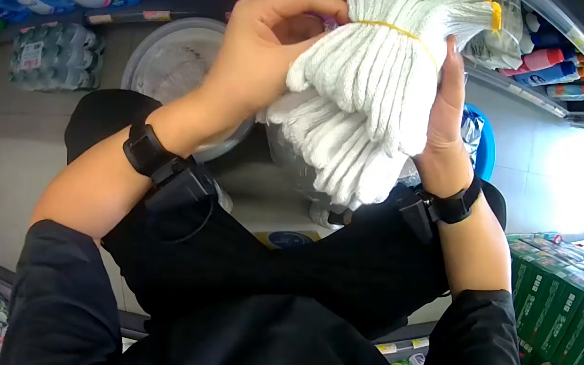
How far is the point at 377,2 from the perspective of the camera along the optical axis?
0.17m

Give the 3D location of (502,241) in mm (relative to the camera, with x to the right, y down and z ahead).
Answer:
(276, 80, 298)

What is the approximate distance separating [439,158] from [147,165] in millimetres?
288

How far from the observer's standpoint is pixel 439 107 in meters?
0.23

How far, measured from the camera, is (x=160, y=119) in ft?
0.74

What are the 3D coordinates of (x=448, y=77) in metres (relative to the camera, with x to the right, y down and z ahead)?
(0.133, -0.085, 0.205)

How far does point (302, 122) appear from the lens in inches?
8.95

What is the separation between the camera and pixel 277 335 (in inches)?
10.87

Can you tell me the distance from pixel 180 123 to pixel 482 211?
0.34m

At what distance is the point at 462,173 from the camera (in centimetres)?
27.3

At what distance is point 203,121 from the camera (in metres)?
0.22

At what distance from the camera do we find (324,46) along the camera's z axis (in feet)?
0.60

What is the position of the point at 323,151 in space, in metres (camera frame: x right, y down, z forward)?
(0.023, -0.022, 0.204)

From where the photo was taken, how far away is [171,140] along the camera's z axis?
0.749ft
